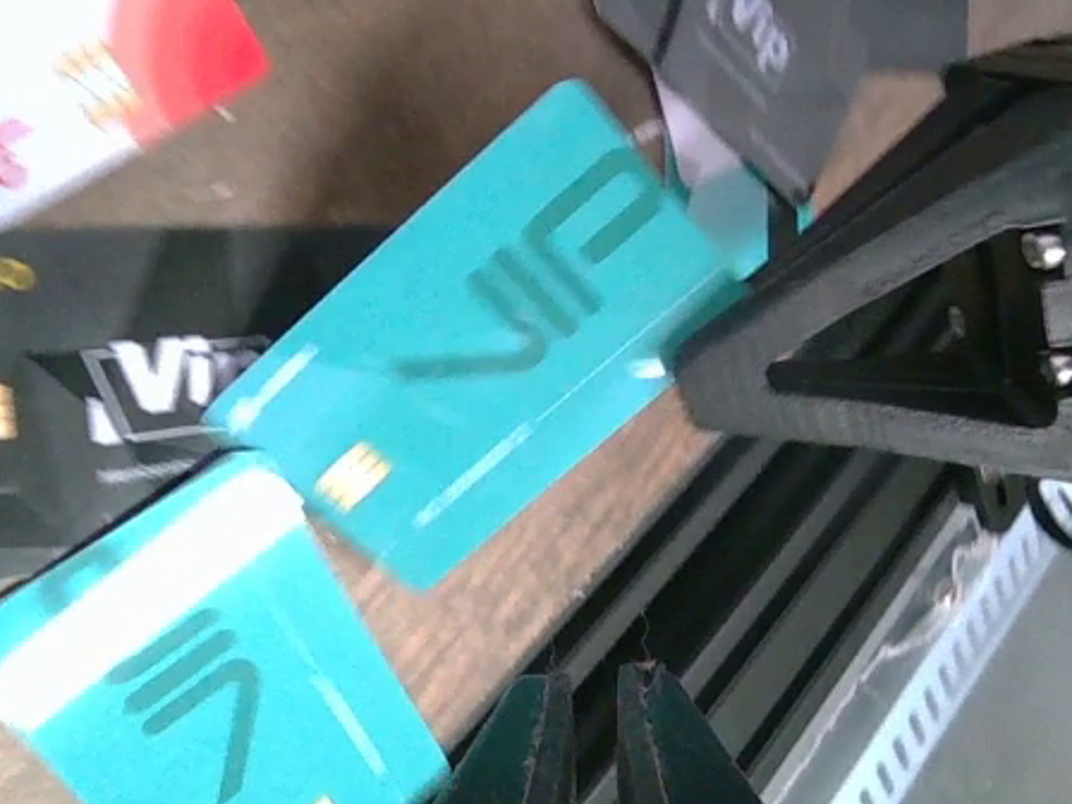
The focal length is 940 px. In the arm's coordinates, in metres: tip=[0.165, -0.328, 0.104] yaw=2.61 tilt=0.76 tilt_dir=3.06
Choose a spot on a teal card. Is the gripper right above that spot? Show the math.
Teal card: at (195, 675)
Spot straight below the gripper: (252, 531)
Offset right in the picture ≈ -0.011 m
Offset up in the picture ≈ -0.025 m
Picture right, in the arm's axes = (cos(yaw), sin(yaw)) = (cos(2.61), sin(2.61)) = (-0.862, 0.507)
Picture up, in the arm's axes = (-sin(yaw), cos(yaw)) = (-0.507, -0.862)
Move = offset right · picture right + offset up · picture up = -0.011 · (-0.862, 0.507) + (-0.025) · (-0.507, -0.862) = (0.022, 0.016) m
Target = tip + move = (0.165, -0.328) + (0.022, 0.016) = (0.187, -0.312) m
Distance to move = √(0.022² + 0.016²) = 0.027 m
Lined up (within 0.02 m)? 0.027 ≥ 0.02, so no
